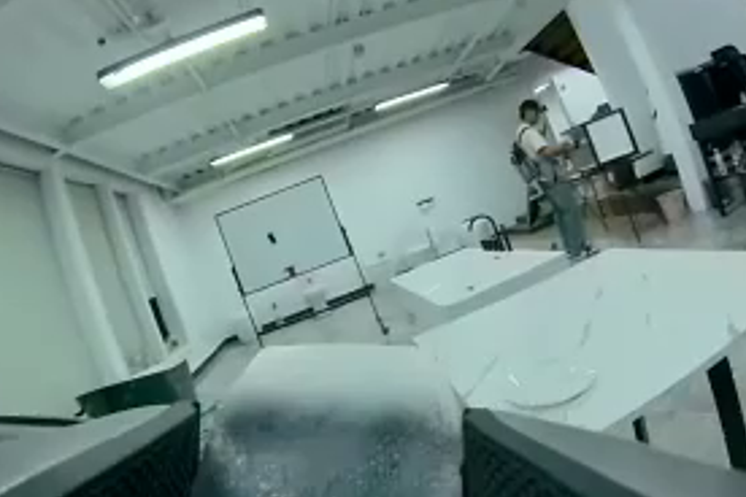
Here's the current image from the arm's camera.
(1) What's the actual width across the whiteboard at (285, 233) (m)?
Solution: approximately 1.19 metres
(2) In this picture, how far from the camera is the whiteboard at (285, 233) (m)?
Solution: approximately 4.30 metres
